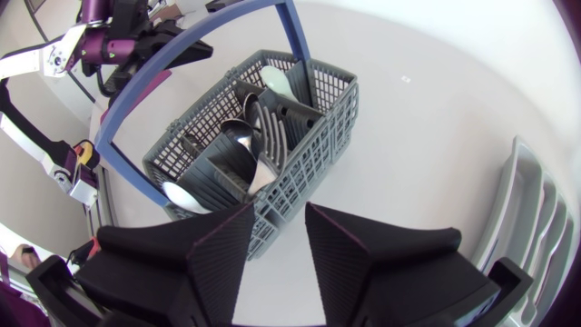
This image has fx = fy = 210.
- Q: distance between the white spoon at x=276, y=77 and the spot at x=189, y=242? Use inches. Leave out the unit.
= 7.7
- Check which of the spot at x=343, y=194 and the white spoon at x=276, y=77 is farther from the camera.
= spot at x=343, y=194
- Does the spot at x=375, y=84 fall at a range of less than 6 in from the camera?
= Nope
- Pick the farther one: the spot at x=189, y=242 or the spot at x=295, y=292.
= spot at x=295, y=292
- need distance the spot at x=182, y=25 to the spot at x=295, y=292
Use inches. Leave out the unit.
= 51.4
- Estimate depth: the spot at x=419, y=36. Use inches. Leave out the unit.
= 16.2
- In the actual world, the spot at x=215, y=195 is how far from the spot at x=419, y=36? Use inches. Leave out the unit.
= 24.3
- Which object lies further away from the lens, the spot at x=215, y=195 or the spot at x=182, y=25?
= spot at x=182, y=25
